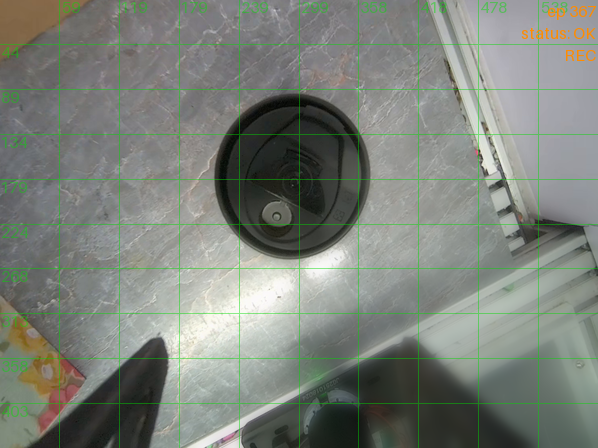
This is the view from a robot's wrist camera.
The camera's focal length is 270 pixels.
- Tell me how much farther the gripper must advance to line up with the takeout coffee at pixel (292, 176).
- 6.9 centimeters
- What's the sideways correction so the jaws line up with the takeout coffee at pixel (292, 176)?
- 0.8 centimeters right
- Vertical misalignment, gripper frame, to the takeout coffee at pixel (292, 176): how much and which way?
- 3.4 centimeters up
